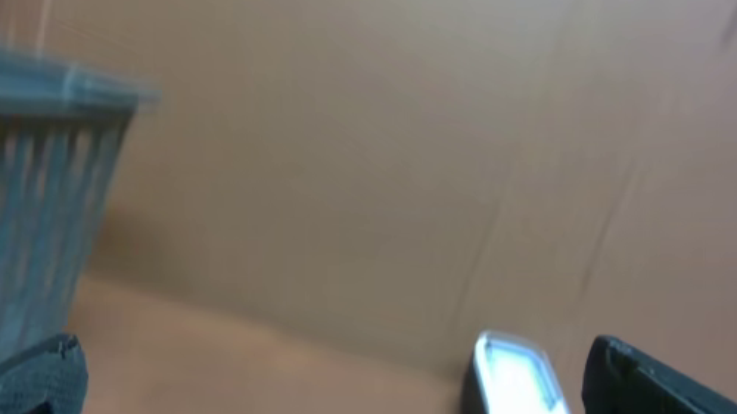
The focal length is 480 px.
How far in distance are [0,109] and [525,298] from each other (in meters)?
0.61

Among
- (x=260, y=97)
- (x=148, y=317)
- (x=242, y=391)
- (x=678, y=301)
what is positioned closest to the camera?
(x=242, y=391)

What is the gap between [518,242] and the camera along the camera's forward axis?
64.8 cm

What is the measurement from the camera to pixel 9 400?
6.8 centimetres

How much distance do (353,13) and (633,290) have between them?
1.687ft

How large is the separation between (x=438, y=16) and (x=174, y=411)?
20.78 inches

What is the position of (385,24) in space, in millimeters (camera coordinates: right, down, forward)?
(20, -230, 597)

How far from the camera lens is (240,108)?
620 mm

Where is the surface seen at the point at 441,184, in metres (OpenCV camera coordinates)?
(0.093, -0.029, 0.634)

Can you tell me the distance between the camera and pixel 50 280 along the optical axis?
13.89 inches

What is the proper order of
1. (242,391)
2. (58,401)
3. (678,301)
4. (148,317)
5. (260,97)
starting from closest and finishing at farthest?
1. (58,401)
2. (242,391)
3. (148,317)
4. (260,97)
5. (678,301)

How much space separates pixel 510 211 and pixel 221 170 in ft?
1.27

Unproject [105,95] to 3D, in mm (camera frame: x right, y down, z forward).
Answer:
(-182, -77, 313)

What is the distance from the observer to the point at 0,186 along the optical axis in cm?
25.2

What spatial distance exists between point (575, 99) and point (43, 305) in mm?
612

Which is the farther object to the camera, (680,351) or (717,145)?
(680,351)

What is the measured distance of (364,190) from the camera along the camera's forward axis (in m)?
0.64

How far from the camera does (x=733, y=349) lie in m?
0.68

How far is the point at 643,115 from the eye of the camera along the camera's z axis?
24.33 inches

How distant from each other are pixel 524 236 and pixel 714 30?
13.10 inches

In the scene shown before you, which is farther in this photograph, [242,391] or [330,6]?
[330,6]

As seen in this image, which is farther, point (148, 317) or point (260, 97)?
point (260, 97)

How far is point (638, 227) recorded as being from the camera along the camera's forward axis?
64.5cm
